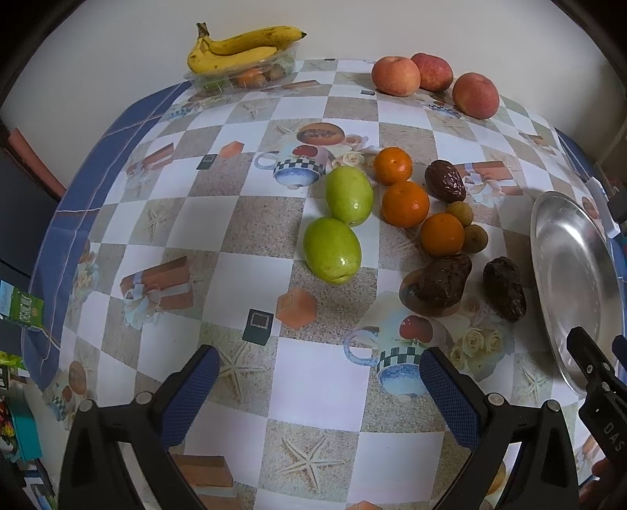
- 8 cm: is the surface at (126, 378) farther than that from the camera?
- Yes.
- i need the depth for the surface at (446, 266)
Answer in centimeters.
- Looks like 15.2 cm.
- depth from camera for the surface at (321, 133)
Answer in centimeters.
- 23.7 cm, roughly.
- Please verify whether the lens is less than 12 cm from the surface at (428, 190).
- No.
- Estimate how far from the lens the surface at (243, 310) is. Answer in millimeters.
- Roughly 177 mm.
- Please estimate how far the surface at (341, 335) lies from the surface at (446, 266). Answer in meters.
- My estimate is 0.089 m.
